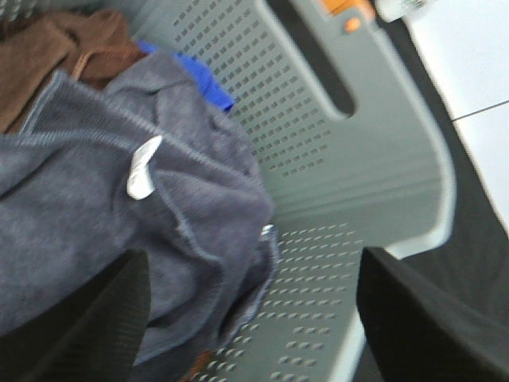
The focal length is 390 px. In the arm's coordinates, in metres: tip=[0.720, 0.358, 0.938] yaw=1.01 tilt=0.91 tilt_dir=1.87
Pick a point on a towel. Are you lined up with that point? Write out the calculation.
Towel: at (88, 239)
Going straight down, the gripper lands at: (90, 280)
Offset right in the image ~ -0.004 m
Offset up in the image ~ 0.023 m
Image right, in the arm's axes = (cos(yaw), sin(yaw)) = (cos(1.01), sin(1.01)) = (0.532, 0.847)
Image up, in the arm's axes = (-sin(yaw), cos(yaw)) = (-0.847, 0.532)
Move = offset right * image right + offset up * image up = -0.004 * (0.532, 0.847) + 0.023 * (-0.847, 0.532) = (-0.022, 0.009) m
Goal = tip + move = (0.720, 0.358) + (-0.022, 0.009) = (0.698, 0.367) m
Distance to move = sqrt((-0.022)**2 + 0.009**2) = 0.024 m
Lined up (within 0.02 m)? 0.024 >= 0.02, so no
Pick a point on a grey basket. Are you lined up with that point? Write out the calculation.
Grey basket: at (334, 159)
Going straight down, the gripper lands at: (90, 280)
Offset right in the image ~ 0.175 m
Offset up in the image ~ 0.101 m
Image right, in the arm's axes = (cos(yaw), sin(yaw)) = (cos(1.01), sin(1.01)) = (0.532, 0.847)
Image up, in the arm's axes = (-sin(yaw), cos(yaw)) = (-0.847, 0.532)
Move = offset right * image right + offset up * image up = 0.175 * (0.532, 0.847) + 0.101 * (-0.847, 0.532) = (0.008, 0.202) m
Goal = tip + move = (0.720, 0.358) + (0.008, 0.202) = (0.728, 0.560) m
Distance to move = sqrt(0.008**2 + 0.202**2) = 0.202 m
Lined up (within 0.02 m)? 0.202 >= 0.02, so no
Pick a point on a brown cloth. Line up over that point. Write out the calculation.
Brown cloth: at (55, 52)
Going straight down, the gripper lands at: (90, 280)
Offset right in the image ~ -0.036 m
Offset up in the image ~ 0.130 m
Image right, in the arm's axes = (cos(yaw), sin(yaw)) = (cos(1.01), sin(1.01)) = (0.532, 0.847)
Image up, in the arm's axes = (-sin(yaw), cos(yaw)) = (-0.847, 0.532)
Move = offset right * image right + offset up * image up = -0.036 * (0.532, 0.847) + 0.130 * (-0.847, 0.532) = (-0.129, 0.039) m
Goal = tip + move = (0.720, 0.358) + (-0.129, 0.039) = (0.591, 0.397) m
Distance to move = sqrt((-0.129)**2 + 0.039**2) = 0.135 m
Lined up already (within 0.02 m)? 0.135 >= 0.02, so no
